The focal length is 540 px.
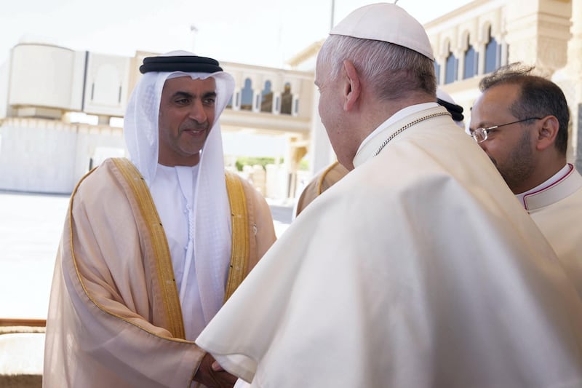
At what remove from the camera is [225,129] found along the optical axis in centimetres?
2602

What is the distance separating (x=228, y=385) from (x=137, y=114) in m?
1.09

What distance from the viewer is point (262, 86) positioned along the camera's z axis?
22172 millimetres

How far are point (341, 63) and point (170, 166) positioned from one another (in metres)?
1.12

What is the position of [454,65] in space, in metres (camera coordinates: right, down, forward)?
(3.80, -2.98, 12.61)

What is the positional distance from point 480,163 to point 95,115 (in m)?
25.4

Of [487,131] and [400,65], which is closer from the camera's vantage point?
[400,65]

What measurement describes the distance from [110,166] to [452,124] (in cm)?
131

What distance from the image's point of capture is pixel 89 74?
76.9 ft

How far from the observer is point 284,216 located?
56.4 feet

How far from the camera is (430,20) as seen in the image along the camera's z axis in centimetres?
1304

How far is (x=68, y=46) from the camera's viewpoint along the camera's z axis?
23.9m

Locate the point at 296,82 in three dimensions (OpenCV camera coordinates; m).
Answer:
(0.23, -4.67, 22.73)

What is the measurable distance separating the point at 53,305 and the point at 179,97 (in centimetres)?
88

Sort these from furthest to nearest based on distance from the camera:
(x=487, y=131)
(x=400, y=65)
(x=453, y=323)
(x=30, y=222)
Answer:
(x=30, y=222) > (x=487, y=131) > (x=400, y=65) > (x=453, y=323)

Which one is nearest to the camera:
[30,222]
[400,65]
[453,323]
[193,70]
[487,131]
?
[453,323]

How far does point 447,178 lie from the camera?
909 mm

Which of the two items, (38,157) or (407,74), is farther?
(38,157)

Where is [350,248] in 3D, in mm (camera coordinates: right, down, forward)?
(93, 86, 851)

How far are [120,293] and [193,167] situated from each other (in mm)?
598

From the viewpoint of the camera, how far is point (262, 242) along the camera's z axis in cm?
206

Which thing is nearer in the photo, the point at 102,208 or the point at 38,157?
the point at 102,208

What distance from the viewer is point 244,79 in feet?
71.1
